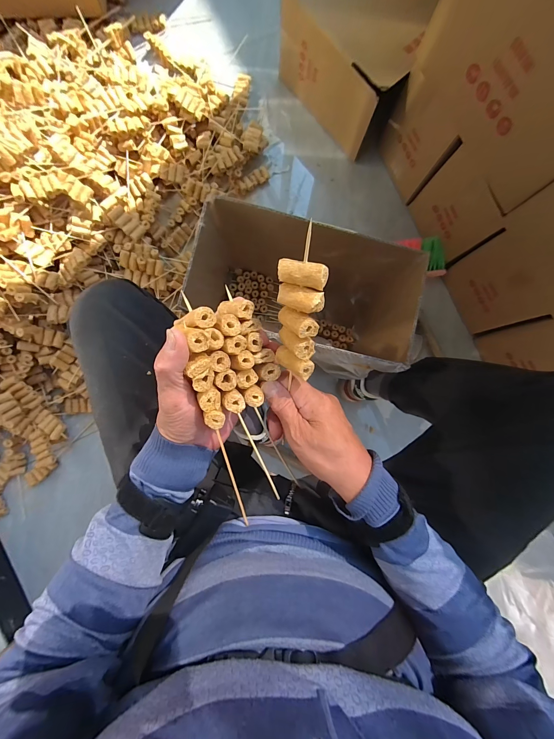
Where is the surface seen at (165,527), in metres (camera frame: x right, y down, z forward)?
(-0.103, 0.147, 0.272)

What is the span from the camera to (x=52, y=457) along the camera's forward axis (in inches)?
27.05

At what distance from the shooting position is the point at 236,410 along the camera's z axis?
261mm

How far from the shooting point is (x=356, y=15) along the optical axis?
0.64 meters

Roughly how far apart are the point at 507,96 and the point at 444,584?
2.319ft

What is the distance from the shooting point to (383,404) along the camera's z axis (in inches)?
31.53

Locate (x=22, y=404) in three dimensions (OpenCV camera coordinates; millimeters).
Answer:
(-586, 81, 676)

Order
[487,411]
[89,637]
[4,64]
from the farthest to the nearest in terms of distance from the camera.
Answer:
[4,64], [487,411], [89,637]

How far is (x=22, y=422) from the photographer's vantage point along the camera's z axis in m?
0.68

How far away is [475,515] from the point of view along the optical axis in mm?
337

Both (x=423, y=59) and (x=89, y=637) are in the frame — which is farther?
(x=423, y=59)

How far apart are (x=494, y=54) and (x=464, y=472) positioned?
69.0cm

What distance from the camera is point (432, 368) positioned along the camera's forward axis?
1.785 ft

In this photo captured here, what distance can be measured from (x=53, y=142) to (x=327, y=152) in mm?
649

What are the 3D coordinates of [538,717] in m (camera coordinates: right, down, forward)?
(0.191, 0.254, 0.214)

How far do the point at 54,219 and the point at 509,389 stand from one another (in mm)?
910

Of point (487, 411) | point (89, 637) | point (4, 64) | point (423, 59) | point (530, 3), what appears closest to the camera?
point (89, 637)

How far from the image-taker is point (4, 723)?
189 mm

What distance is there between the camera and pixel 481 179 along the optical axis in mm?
619

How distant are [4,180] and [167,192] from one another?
0.33 m

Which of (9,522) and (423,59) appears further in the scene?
(9,522)

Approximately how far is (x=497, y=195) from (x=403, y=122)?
29.7cm
